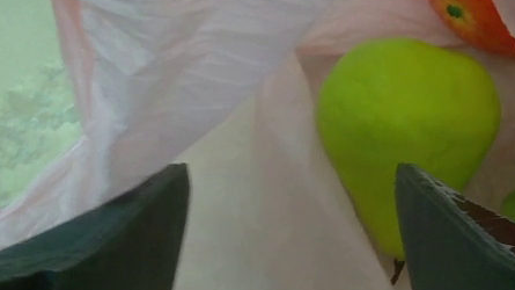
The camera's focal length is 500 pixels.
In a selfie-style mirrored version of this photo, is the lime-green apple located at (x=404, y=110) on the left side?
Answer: yes
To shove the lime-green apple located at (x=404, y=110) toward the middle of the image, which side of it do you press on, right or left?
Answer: right
